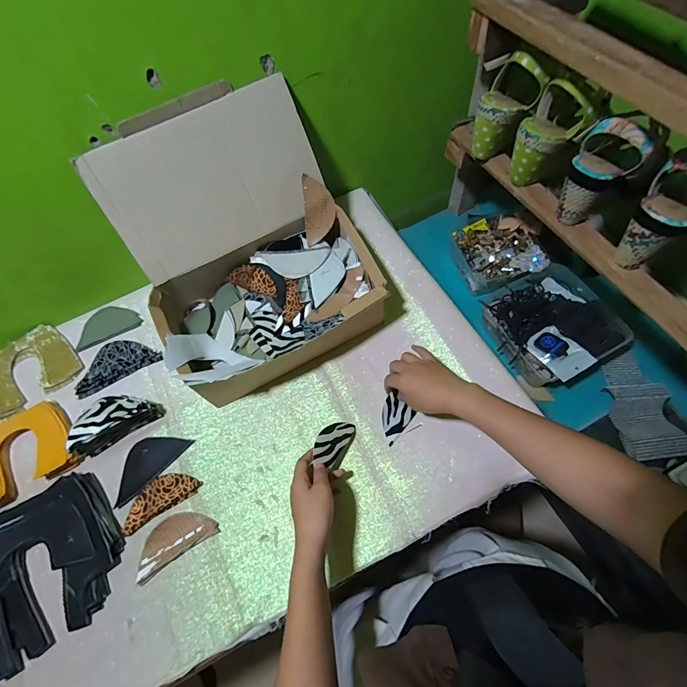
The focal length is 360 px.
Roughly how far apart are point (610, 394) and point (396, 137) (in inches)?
24.32

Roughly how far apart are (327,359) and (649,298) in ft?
1.483

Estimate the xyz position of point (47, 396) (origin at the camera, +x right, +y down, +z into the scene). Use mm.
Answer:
(-502, 89, 617)

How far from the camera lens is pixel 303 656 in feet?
1.067

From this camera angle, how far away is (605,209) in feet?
2.613

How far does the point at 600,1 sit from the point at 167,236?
2.789ft

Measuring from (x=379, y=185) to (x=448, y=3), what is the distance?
29.8 cm

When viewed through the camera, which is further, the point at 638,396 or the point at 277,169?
the point at 638,396

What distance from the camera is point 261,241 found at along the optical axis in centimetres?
61.6

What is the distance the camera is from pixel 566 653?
213mm

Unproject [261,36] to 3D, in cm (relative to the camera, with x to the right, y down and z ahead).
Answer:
(-10.7, -40.2, 47.6)

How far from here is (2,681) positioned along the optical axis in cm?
44.8

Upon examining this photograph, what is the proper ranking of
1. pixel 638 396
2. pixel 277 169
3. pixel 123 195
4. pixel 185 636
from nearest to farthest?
1. pixel 185 636
2. pixel 123 195
3. pixel 277 169
4. pixel 638 396

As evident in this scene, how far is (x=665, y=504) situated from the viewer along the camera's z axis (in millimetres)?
296

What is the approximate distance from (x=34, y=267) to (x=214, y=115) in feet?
1.350

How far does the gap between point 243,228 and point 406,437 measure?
0.415m

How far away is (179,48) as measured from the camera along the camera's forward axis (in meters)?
0.450

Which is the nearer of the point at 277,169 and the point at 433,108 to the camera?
the point at 277,169

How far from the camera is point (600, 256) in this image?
1.667 ft

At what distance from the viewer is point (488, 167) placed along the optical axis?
0.612m

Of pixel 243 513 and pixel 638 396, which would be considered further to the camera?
pixel 638 396

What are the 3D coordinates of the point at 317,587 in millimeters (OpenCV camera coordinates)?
(-27, 251, 375)

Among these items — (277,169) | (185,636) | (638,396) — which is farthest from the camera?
(638,396)
